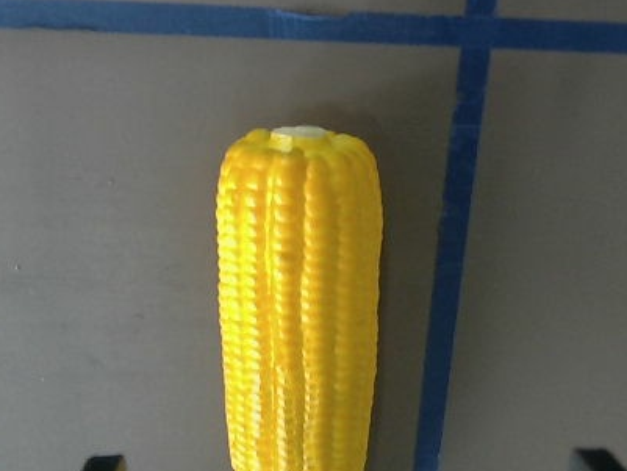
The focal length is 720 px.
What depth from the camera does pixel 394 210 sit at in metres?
0.250

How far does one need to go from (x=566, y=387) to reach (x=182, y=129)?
0.562 ft

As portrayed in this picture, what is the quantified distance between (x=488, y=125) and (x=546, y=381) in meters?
0.101

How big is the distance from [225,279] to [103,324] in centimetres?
6.5

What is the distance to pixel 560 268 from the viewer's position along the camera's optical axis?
0.261 m

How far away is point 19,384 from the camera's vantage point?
0.870 feet

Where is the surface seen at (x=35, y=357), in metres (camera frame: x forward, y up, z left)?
(0.262, -0.044, 0.101)

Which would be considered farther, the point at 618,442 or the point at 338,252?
the point at 618,442

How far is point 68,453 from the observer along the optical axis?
27.6 centimetres

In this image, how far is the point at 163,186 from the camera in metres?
0.243

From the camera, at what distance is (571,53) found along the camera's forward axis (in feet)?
0.769

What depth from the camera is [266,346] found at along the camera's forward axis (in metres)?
0.215

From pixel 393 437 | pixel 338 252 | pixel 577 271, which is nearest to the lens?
pixel 338 252

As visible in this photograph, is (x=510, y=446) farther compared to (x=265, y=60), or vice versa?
(x=510, y=446)

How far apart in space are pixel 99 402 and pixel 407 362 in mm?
115

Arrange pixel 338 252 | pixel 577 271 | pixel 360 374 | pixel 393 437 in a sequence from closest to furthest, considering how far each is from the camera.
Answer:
1. pixel 338 252
2. pixel 360 374
3. pixel 577 271
4. pixel 393 437

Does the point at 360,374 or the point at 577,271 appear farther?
the point at 577,271

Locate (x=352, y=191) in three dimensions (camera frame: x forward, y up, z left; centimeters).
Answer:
(20.3, 1.2, -1.1)

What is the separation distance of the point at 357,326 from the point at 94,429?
0.121 m

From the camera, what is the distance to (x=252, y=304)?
0.694 ft

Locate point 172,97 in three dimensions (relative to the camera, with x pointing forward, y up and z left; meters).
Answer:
(0.232, 0.045, 0.046)

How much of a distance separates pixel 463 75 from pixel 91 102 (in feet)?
0.398

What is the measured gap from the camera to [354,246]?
8.11 inches
